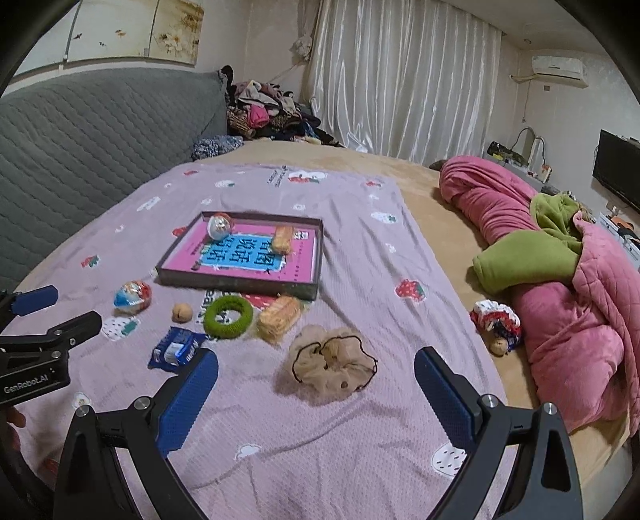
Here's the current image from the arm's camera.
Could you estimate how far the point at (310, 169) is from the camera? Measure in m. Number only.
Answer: 0.969
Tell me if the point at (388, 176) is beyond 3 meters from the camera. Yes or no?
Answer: no
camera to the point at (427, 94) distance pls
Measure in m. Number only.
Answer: 1.938
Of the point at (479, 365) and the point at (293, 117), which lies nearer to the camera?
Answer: point at (479, 365)
